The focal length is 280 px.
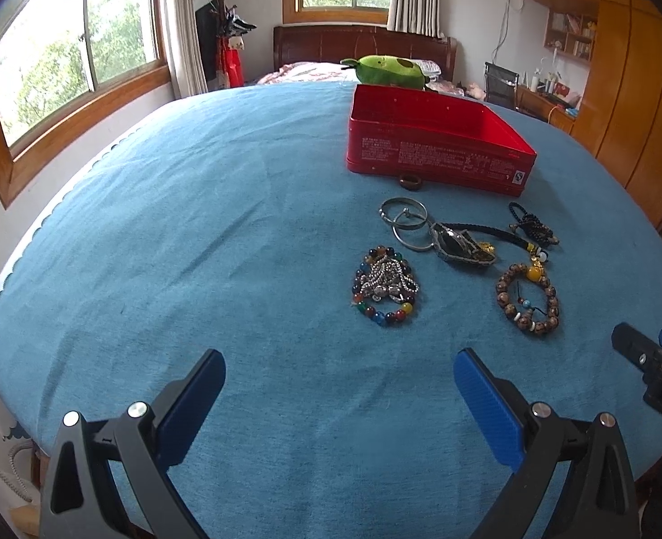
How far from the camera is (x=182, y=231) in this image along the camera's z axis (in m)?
0.260

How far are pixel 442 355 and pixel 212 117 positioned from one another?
2.042 ft

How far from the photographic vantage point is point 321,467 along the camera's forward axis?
0.434ft

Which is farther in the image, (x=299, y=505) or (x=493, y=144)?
(x=493, y=144)

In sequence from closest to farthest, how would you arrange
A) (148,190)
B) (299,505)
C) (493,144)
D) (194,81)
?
(299,505)
(493,144)
(148,190)
(194,81)

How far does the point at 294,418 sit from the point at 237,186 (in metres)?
0.262

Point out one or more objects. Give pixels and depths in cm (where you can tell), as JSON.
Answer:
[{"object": "open red tin box", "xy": [434, 146], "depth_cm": 27.7}, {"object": "black cord", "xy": [495, 231]}, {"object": "black bead string", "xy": [533, 226]}, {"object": "green plush toy", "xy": [391, 72], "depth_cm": 55.1}, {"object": "window", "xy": [68, 60]}, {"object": "small brown ring", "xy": [410, 183]}]

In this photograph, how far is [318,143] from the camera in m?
0.384

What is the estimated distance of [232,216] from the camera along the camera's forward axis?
272mm

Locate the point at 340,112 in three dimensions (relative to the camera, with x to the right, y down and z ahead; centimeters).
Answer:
(1.6, -31.0, 48.8)

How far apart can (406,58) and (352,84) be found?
2.188 metres

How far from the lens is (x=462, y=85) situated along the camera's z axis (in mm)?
2227

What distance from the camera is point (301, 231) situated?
0.257 metres

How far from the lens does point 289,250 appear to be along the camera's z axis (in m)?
0.242

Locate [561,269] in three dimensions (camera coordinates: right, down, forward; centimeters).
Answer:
(25.4, -0.2, 23.0)

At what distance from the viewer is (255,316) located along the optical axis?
0.200m

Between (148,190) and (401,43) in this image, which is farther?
(401,43)

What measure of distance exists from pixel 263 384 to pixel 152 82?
6.598ft
